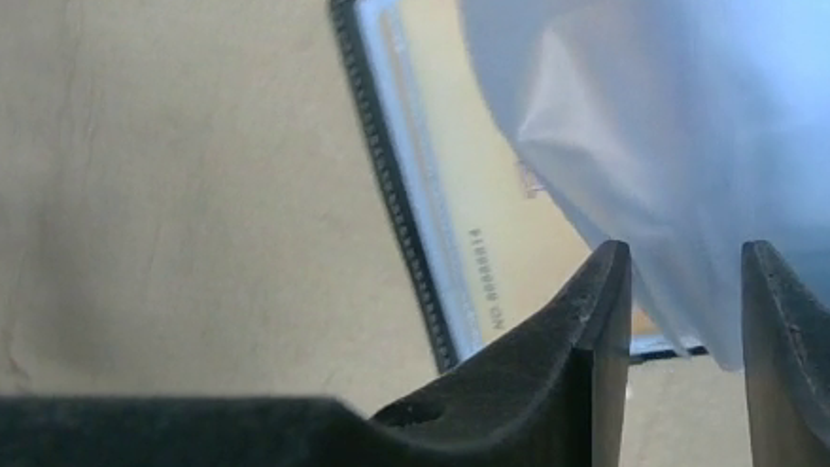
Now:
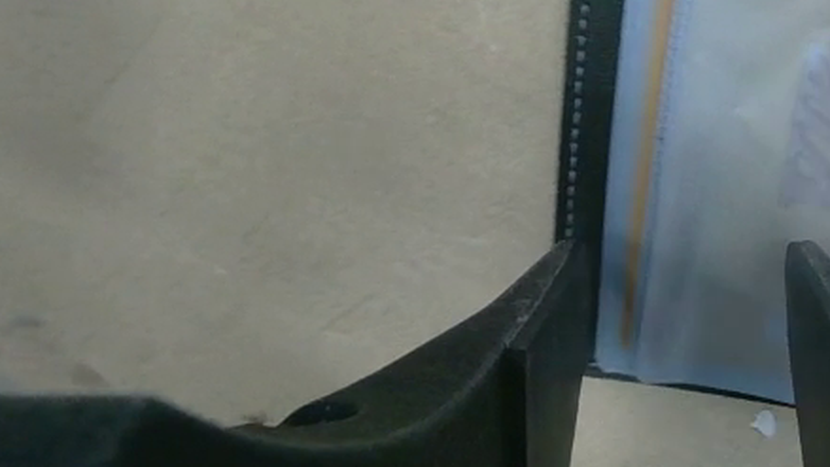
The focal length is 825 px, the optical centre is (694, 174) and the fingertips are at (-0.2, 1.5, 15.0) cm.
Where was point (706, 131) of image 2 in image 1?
[468, 157]
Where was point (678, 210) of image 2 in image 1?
[468, 221]
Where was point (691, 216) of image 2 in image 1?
[476, 226]
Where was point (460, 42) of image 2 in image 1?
[320, 161]
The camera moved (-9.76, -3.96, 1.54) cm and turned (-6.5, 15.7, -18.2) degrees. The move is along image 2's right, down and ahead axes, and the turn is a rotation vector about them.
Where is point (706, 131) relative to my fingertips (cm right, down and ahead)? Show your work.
Same point in image 1: (468, 157)
Lens distortion: small
Corrected for the turn = (468, 157) rotated by (6.5, -15.7, 18.2) degrees = (232, -63)
Shift in x = 232 - 706 = -474 px
Pixels from centre = 232 - 694 = -462 px
Depth = (focal length × move right - pixels from centre × move ahead) / shift = (825 × (-9.76) - (-462) × 1.54) / (-474) = (-8052 - (-711.48)) / (-474) = -7340.52 / (-474) = 15.5 cm
Right of the camera = (x - centre x) × depth / focal length = (706 - 694) × 15.5 / 825 = 0.2 cm
Down from the camera = (y - centre y) × depth / focal length = (131 - 174) × 15.5 / 825 = -0.8 cm
From the fingertips = (right, down, depth) - fingertips = (0.2, -0.8, 15.5) - (-0.2, 1.5, 15.0) = (0.4, -2.3, 0.5) cm
Is that point where the fingertips would close? no
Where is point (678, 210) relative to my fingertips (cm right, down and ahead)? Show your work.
Same point in image 1: (468, 221)
Lens distortion: small
Corrected for the turn = (468, 221) rotated by (6.5, -15.7, 18.2) degrees = (212, 7)
Shift in x = 212 - 678 = -466 px
Pixels from centre = 212 - 694 = -482 px
Depth = (focal length × move right - pixels from centre × move ahead) / shift = (825 × (-9.76) - (-482) × 1.54) / (-466) = (-8052 - (-742.28)) / (-466) = -7309.72 / (-466) = 15.7 cm
Right of the camera = (x - centre x) × depth / focal length = (678 - 694) × 15.7 / 825 = -0.3 cm
Down from the camera = (y - centre y) × depth / focal length = (210 - 174) × 15.7 / 825 = 0.7 cm
From the fingertips = (right, down, depth) - fingertips = (-0.3, 0.7, 15.7) - (-0.2, 1.5, 15.0) = (-0.1, -0.8, 0.7) cm
Is that point where the fingertips would close? maybe
